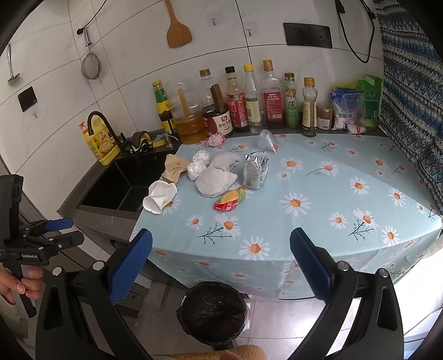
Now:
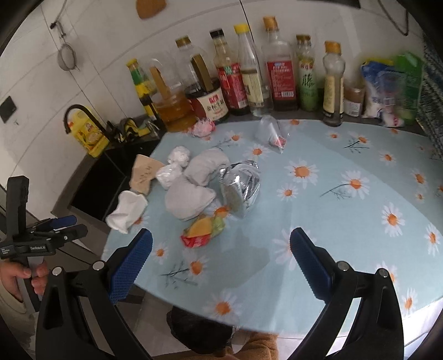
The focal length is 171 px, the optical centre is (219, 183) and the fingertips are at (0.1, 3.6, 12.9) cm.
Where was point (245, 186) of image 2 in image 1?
[260, 165]
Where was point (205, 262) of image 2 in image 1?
[235, 220]
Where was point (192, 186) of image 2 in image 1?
[220, 170]
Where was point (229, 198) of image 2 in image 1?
[250, 173]
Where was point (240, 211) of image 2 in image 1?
[255, 184]
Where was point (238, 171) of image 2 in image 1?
[255, 155]
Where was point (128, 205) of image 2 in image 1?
[163, 189]
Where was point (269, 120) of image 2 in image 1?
[266, 133]
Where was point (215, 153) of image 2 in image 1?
[230, 153]
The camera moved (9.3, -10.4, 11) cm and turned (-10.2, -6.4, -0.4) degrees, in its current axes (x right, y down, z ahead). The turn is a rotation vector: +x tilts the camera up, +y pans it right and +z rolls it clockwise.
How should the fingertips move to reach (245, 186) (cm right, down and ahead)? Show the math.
In image 1: (260, 165)
Lens distortion: small
Corrected for the turn = (260, 165) rotated by (10.2, 6.4, 0.4) degrees = (283, 132)
Shift in y = 132 - 186 = -54 px
Pixels from centre = 132 - 183 = -51 px
Depth = (focal length * move down - pixels from centre * move ahead) / shift = (171 * (-10.4) - (-51) * 11) / (-54) = (-1778.4 - (-561)) / (-54) = -1217.4 / (-54) = 22.5 cm
Right of the camera = (x - centre x) * depth / focal length = (245 - 219) * 22.5 / 171 = 3.4 cm
Down from the camera = (y - centre y) * depth / focal length = (186 - 183) * 22.5 / 171 = 0.4 cm
Offset = (right, down, depth) - fingertips = (3.4, 0.4, 22.5) - (0.1, 3.6, 12.9) = (3.3, -3.2, 9.6) cm
If I closed now, would that point be between the fingertips? no
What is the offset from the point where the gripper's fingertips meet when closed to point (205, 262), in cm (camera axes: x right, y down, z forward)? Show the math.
In image 1: (235, 220)
Lens distortion: too large to triangulate
Depth by eye ≈ 23.9 cm
Right of the camera ≈ -2.2 cm
Down from the camera ≈ 12.0 cm
Offset = (right, down, depth) - fingertips = (-2.2, 12.0, 23.9) - (0.1, 3.6, 12.9) = (-2.3, 8.4, 11.0) cm
If I closed now, would that point be between the fingertips? no
